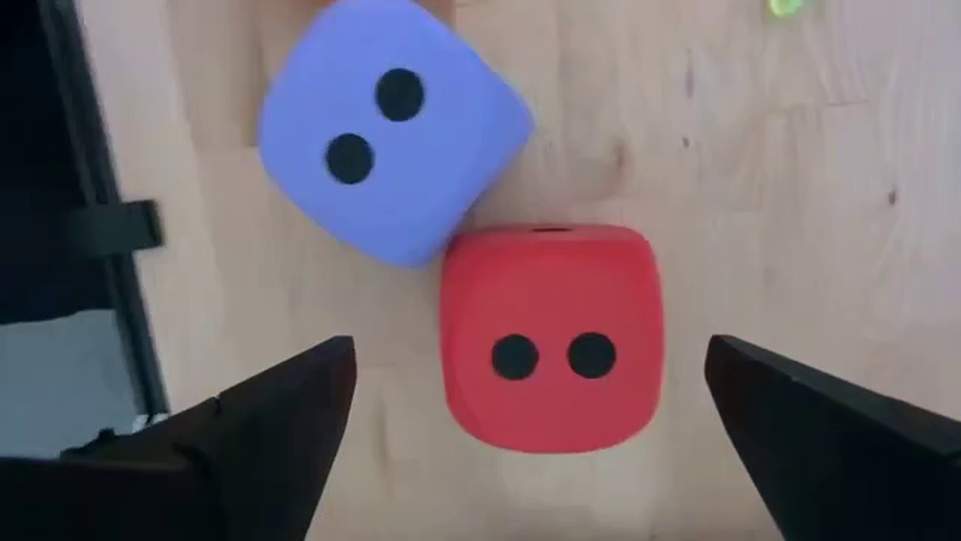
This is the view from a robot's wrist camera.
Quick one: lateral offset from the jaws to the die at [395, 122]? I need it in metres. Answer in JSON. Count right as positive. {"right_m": -0.039}
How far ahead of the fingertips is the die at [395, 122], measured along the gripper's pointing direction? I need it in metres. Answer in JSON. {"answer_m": 0.071}
